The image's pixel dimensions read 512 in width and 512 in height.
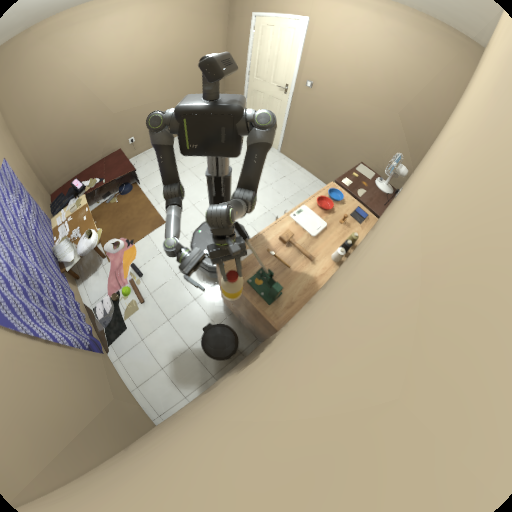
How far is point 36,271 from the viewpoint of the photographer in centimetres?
95.3

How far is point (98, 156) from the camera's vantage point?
2.16 meters

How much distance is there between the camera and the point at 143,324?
1593 millimetres

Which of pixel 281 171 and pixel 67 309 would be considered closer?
pixel 67 309

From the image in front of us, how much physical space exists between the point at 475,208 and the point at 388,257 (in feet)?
0.49

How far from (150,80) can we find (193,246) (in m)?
2.44

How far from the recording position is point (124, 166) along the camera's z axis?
2141mm

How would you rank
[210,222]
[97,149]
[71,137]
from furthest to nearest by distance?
[97,149] → [71,137] → [210,222]

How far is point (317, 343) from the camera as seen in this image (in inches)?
7.38

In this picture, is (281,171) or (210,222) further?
(281,171)

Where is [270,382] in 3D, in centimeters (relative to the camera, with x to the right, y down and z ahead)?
(1.5, 13.3, 19.3)

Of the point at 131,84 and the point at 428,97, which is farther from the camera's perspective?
the point at 131,84

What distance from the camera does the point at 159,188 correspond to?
2345 millimetres

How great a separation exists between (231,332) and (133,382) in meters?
1.03

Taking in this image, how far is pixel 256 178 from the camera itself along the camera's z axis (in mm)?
786

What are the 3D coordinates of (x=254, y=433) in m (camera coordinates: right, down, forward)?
(-0.001, 0.107, 0.096)

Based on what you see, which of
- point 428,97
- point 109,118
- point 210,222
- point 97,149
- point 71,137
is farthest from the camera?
point 97,149

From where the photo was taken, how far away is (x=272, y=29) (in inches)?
59.10

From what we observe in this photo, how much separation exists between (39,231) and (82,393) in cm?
156.2

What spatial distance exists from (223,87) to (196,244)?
9.612 ft

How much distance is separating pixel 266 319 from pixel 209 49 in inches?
140.30

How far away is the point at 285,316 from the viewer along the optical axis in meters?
1.05

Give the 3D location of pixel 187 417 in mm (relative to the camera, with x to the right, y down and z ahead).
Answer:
(-180, 424, 419)
